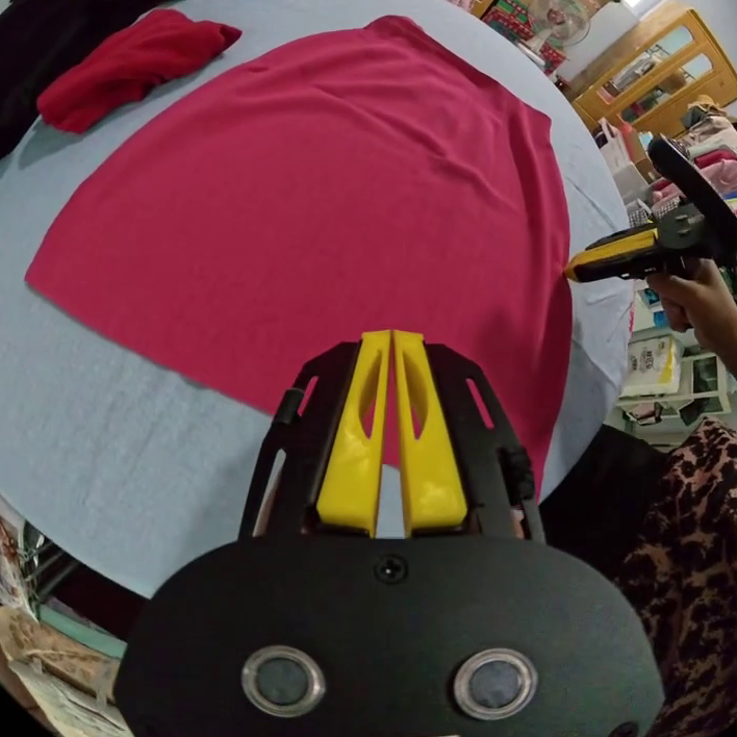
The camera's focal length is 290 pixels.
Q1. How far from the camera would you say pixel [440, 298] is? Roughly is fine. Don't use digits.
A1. Nine inches

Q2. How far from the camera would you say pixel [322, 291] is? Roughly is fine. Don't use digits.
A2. Eight inches

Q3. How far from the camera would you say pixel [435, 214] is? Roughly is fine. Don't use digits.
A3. Nine inches

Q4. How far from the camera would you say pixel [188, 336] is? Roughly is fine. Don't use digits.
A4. Seven inches

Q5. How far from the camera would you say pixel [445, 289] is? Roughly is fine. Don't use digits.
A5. Nine inches

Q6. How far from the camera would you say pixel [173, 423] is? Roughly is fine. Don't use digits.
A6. Seven inches

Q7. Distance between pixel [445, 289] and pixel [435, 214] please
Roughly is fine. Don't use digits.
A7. Three inches

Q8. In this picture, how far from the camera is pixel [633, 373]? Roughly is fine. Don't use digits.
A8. Fifty-three inches

